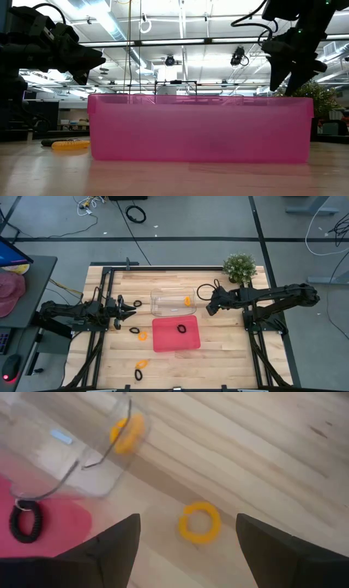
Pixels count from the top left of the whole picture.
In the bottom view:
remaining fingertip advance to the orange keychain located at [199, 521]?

Approximately 111mm

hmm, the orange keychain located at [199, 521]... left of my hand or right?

Right

